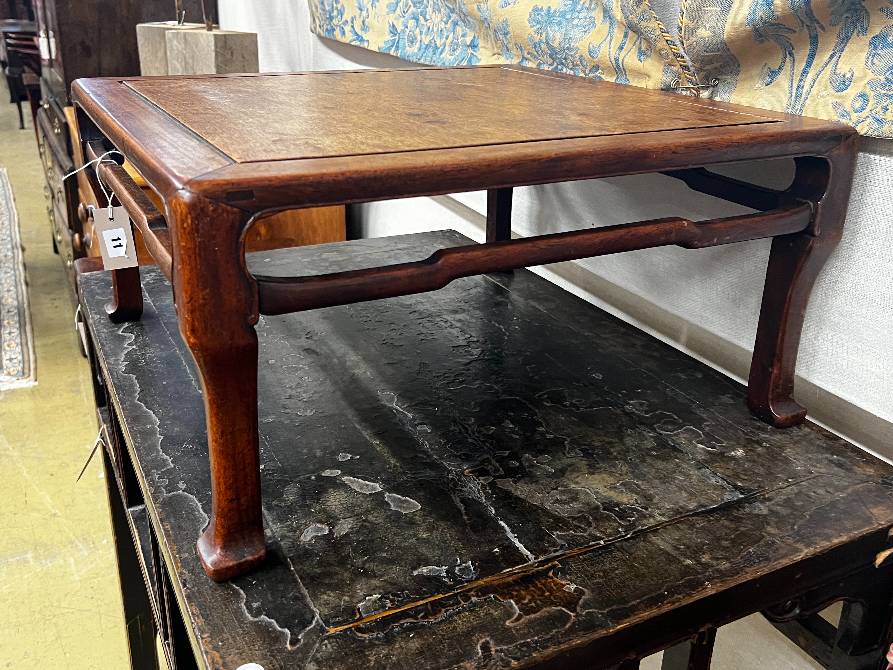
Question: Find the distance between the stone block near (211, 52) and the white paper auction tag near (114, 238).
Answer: 0.668m.

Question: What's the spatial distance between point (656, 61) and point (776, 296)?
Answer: 0.255m.

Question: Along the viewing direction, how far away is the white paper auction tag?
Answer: 1.028m.

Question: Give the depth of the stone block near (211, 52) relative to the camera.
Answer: 1.625m.

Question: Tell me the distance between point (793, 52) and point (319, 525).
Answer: 0.521m.

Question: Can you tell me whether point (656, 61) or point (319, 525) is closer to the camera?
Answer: Point (319, 525).

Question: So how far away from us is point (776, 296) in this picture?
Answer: 0.944m.

